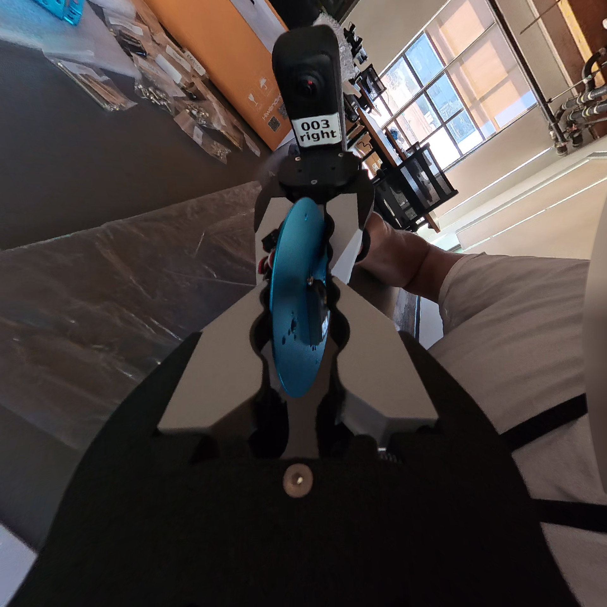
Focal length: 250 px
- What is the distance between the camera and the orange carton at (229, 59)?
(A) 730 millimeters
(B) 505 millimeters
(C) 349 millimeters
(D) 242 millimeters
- C
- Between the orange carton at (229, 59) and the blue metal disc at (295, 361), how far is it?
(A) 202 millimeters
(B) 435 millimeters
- B
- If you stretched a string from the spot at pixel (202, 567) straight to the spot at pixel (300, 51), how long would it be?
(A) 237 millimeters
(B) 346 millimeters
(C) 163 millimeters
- A
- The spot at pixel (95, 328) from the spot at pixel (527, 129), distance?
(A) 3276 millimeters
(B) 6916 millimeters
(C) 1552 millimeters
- B
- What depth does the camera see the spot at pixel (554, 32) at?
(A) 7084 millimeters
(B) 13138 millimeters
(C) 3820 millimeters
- C
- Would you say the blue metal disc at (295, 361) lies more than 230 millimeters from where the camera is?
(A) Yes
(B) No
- B
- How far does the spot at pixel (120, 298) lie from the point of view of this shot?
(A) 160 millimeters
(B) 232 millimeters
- A
